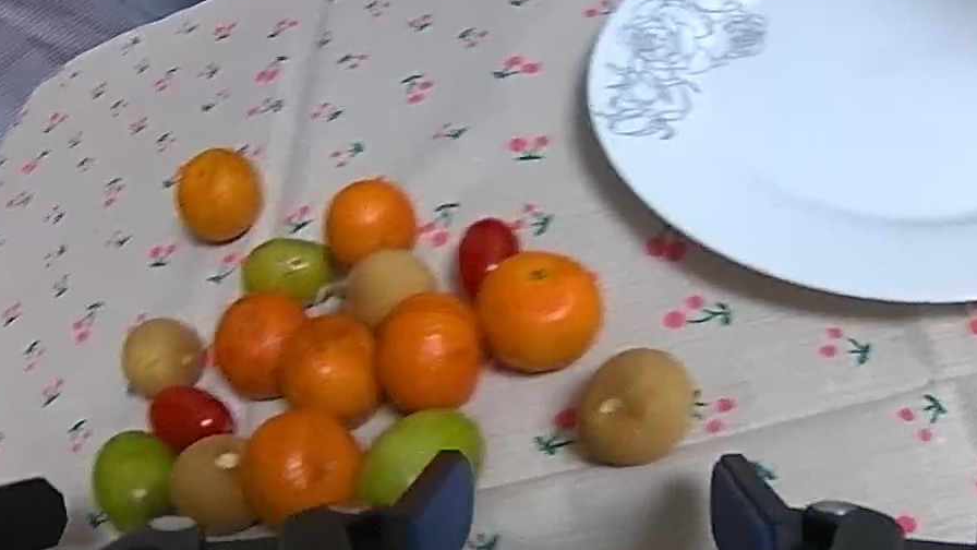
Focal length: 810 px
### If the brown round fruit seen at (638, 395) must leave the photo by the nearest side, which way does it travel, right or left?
right

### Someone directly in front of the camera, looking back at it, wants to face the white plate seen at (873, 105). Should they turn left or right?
left

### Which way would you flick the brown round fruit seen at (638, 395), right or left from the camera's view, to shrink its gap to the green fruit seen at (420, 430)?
left

